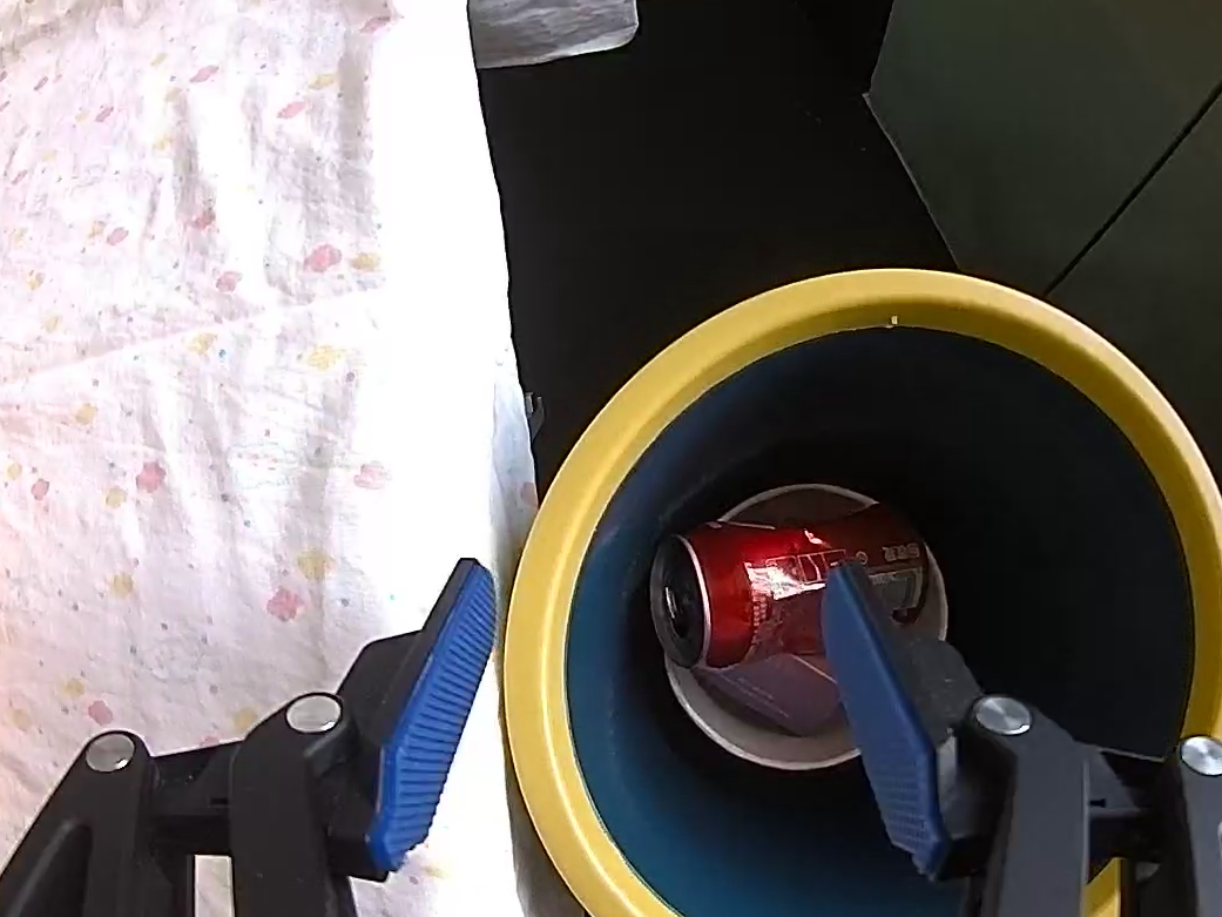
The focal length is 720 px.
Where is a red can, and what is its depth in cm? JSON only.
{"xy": [731, 585], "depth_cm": 25.9}
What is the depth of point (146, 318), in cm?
16.6
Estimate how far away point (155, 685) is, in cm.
13.5
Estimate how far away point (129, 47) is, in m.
0.205
